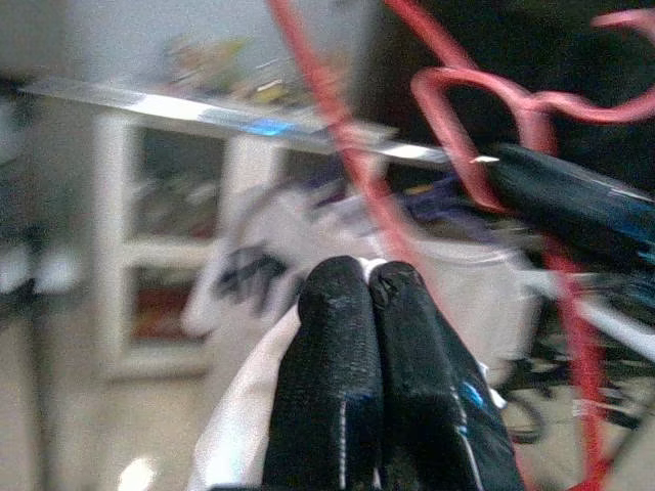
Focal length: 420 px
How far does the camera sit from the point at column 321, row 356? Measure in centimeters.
6.2 centimeters
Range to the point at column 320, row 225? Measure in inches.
24.0 inches
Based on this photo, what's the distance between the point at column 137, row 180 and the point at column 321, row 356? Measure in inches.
40.7 inches
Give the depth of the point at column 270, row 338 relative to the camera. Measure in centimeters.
9.2 centimeters
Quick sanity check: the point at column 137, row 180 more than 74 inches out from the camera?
no
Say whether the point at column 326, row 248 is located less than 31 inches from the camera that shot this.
yes
